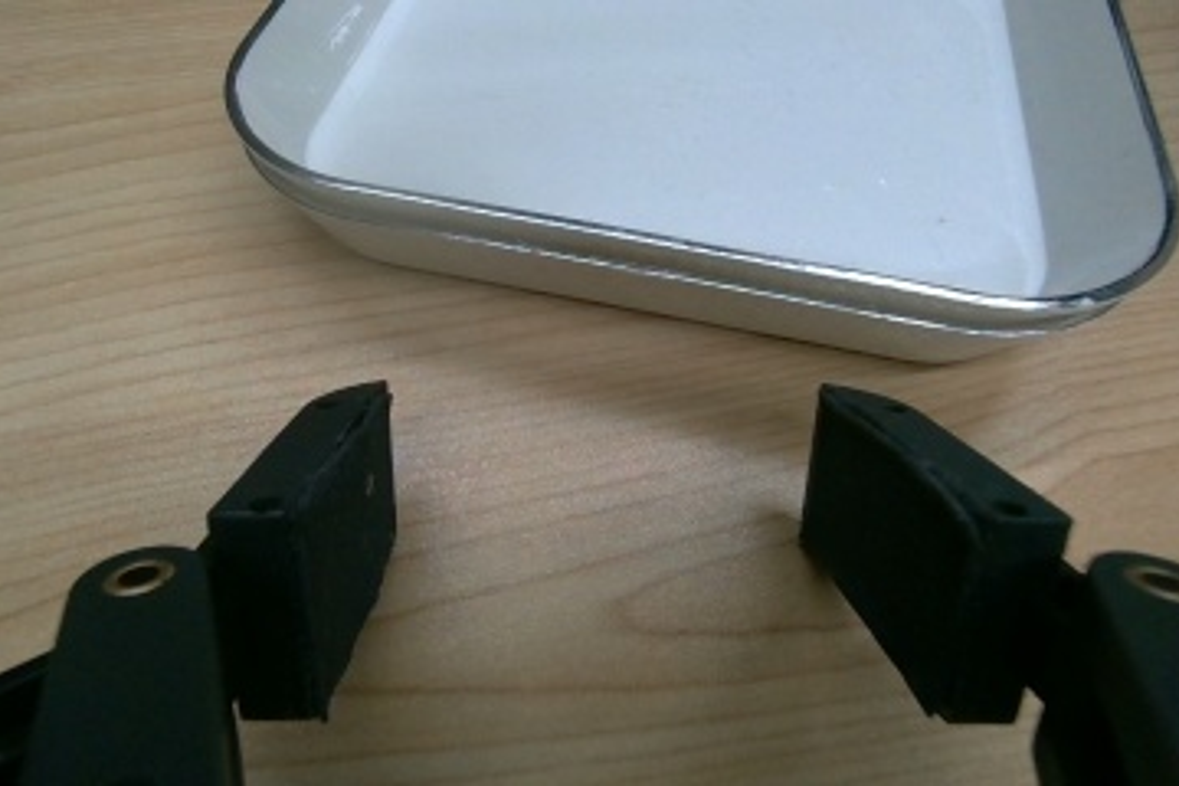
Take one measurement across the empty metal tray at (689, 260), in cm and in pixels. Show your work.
Actual size ≈ 13.9 cm
Edge pixels: (270, 181), (1174, 181)
Size in pixels = 1174 - 270 = 904 px
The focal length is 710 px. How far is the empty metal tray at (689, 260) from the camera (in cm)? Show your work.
Depth = focal length · actual size / size in pixels = 710 · 13.9 / 904 = 10.9 cm
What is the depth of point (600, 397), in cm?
11.9
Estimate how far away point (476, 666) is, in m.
0.10
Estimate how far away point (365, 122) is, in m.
0.15
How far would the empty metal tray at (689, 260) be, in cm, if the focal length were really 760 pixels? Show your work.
Depth = focal length · actual size / size in pixels = 760 · 13.9 / 904 = 11.7 cm
